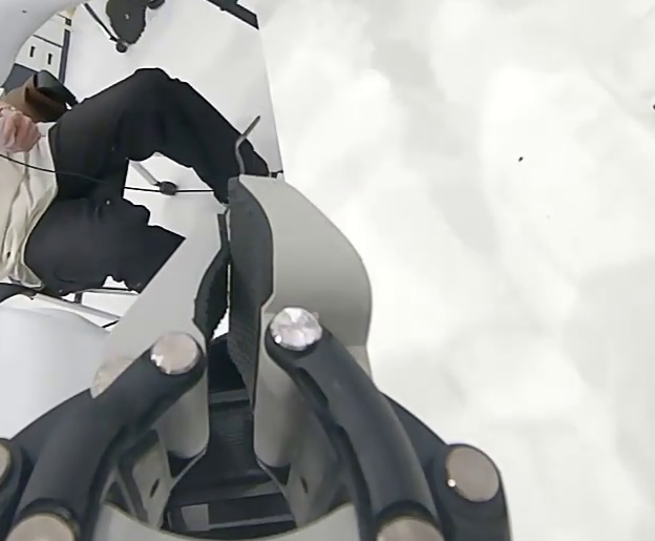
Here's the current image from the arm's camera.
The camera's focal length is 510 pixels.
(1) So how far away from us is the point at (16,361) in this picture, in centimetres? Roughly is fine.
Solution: ~39 centimetres
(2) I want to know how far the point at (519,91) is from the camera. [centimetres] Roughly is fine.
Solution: ~26 centimetres
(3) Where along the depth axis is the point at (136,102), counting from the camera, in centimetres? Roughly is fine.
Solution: ~83 centimetres
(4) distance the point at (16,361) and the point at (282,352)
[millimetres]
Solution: ~398 millimetres
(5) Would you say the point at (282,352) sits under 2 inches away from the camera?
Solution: Nope
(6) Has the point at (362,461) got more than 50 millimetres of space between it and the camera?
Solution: Yep
